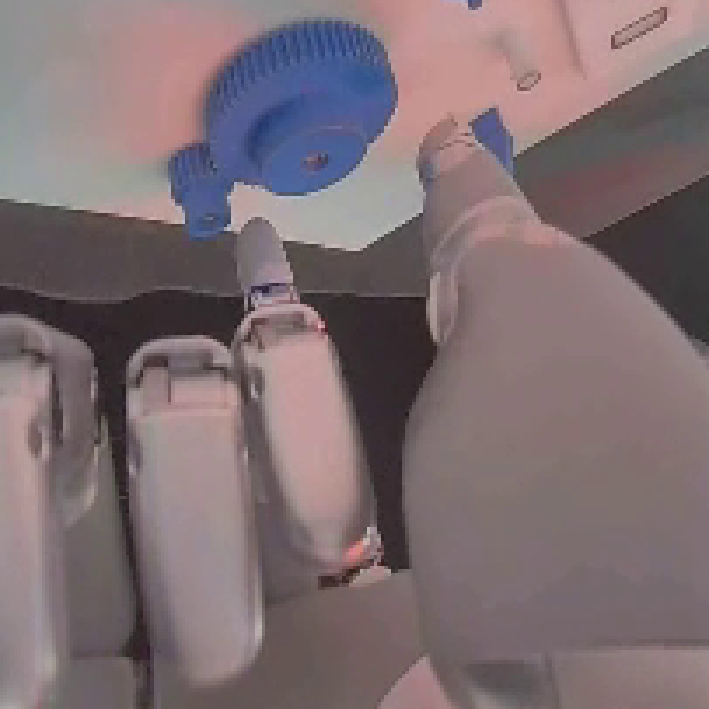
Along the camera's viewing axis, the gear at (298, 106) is 12 cm out.
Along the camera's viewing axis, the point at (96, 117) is 12 cm out.
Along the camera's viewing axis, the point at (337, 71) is 12 cm out.
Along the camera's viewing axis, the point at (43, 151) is 12 cm out.
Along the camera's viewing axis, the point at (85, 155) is 13 cm out.
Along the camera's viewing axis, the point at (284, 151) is 13 cm out.
